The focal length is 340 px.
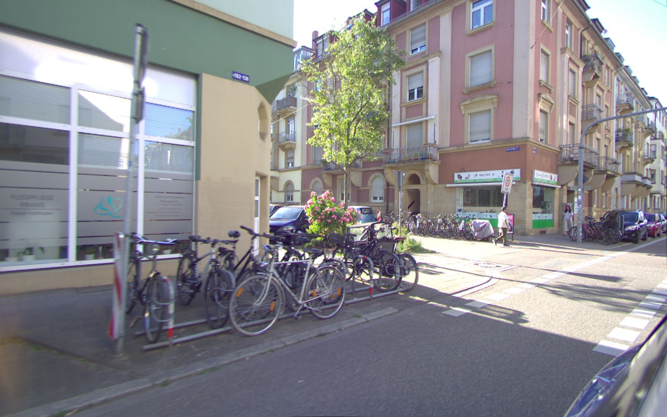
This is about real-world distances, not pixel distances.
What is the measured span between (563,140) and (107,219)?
2415 centimetres

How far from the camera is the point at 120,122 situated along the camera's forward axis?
6296 mm

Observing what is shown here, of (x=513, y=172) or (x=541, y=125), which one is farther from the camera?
(x=541, y=125)

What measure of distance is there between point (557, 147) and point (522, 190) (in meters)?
4.82

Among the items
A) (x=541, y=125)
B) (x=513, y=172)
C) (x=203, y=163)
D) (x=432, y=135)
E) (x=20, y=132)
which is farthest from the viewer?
(x=432, y=135)

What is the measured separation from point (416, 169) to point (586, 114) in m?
12.7

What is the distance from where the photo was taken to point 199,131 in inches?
275

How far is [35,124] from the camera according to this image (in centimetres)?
550

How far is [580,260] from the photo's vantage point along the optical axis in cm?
996

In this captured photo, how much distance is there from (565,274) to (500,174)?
40.9 ft

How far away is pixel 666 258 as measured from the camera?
10.8m

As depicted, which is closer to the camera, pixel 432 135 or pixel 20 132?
pixel 20 132

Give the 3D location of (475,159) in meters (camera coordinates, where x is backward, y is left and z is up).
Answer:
(-21.18, -9.02, 2.65)

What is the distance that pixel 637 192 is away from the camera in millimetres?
35395

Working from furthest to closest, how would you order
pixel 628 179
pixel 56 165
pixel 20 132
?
pixel 628 179
pixel 20 132
pixel 56 165

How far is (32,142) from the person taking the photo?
8819 millimetres

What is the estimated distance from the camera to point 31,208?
5.47 meters

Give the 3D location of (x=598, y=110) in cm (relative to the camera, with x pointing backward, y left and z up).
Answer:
(-2575, -2007, 676)

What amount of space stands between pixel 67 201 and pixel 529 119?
1981 cm

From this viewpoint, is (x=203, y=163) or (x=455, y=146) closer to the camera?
(x=203, y=163)

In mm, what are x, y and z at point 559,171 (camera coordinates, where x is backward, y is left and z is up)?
(-21124, -14112, 1966)

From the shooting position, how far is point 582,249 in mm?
12616

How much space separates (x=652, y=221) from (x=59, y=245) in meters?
29.5
